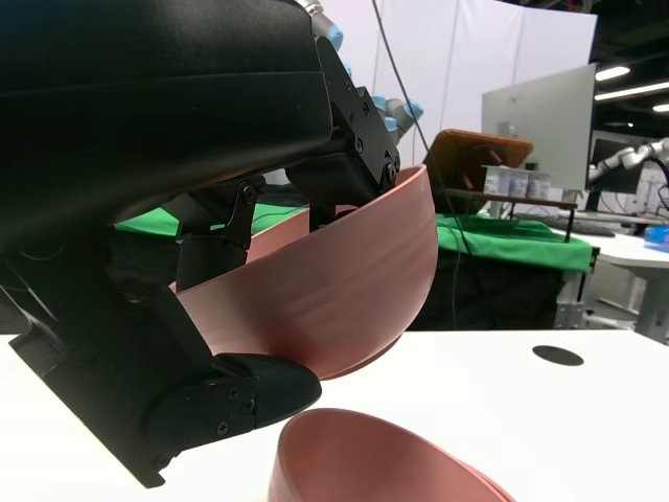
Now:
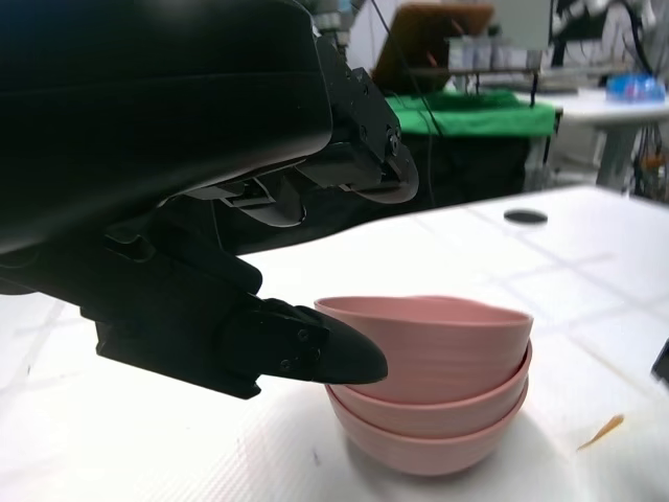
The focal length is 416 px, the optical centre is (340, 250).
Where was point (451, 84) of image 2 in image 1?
[485, 210]
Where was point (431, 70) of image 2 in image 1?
[466, 192]
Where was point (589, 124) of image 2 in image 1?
[626, 267]
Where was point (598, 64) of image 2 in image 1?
[633, 215]
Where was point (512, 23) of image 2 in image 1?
[549, 163]
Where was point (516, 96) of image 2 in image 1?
[551, 230]
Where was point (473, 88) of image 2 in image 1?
[506, 217]
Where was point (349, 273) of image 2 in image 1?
[346, 386]
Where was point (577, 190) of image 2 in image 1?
[616, 334]
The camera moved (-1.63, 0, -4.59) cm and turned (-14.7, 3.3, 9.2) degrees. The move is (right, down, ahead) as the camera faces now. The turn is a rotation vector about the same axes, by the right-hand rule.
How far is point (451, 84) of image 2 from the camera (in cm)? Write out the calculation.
Match in image 1: (485, 210)
Lens distortion: small
Corrected for the turn = (485, 210) rotated by (14.7, -3.3, -9.2) degrees = (450, 77)
Shift in y = 77 − 84 = -7 px, too small to triangulate
Estimated depth ≈ 116.3 cm
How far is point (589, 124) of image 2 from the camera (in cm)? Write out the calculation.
Match in image 1: (626, 267)
Lens distortion: small
Corrected for the turn = (626, 267) rotated by (14.7, -3.3, -9.2) degrees = (592, 116)
Shift in y = 116 − 124 = -8 px, too small to triangulate
Estimated depth ≈ 107.9 cm
